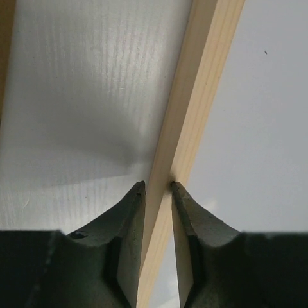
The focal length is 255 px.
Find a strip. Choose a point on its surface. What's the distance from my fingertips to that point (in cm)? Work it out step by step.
Where the fingertips would meet: at (157, 186), depth ≈ 14.9 cm
Strip: at (201, 83), depth ≈ 13.0 cm
Ahead = object depth − fingertip depth = 13.0 − 14.9 = -1.9 cm
Right of the fingertips ≈ 2.3 cm
Down from the fingertips ≈ -5.5 cm
Distance = √(ahead² + right² + down²) = √((-1.9)² + 2.3² + (-5.5)²) = 6.3 cm
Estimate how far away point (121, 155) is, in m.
0.145
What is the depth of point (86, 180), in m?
0.144
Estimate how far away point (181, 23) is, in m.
0.120
